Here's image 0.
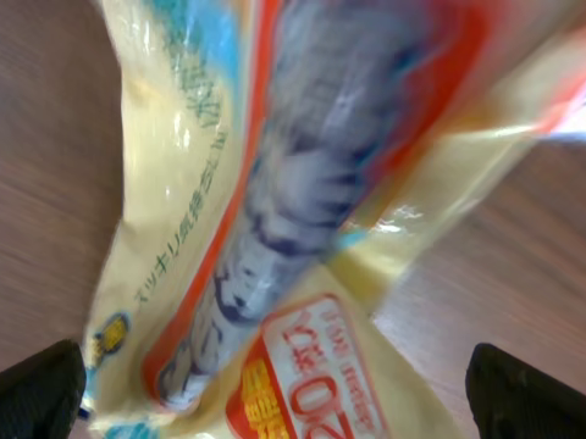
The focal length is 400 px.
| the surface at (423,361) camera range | 6.8 in |
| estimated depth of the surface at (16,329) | 5.6 in |
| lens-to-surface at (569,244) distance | 6.2 in |
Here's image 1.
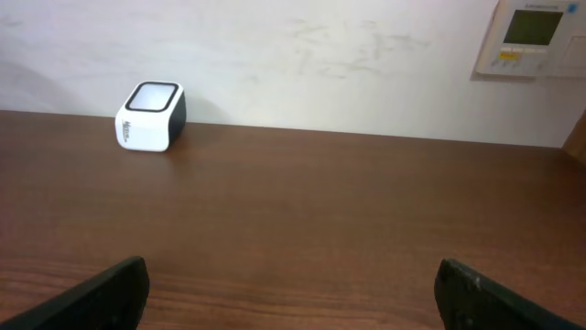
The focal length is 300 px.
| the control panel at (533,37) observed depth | 21.4 in |
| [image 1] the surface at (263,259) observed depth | 12.5 in |
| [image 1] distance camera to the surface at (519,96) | 23.5 in |
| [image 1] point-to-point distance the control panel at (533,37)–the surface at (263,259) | 24.6 in |
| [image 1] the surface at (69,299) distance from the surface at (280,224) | 12.2 in |
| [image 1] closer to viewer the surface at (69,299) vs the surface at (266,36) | The surface at (69,299) |
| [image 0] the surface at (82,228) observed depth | 5.1 in |
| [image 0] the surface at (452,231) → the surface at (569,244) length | 1.9 in |
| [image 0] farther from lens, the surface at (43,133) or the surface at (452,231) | The surface at (452,231) |
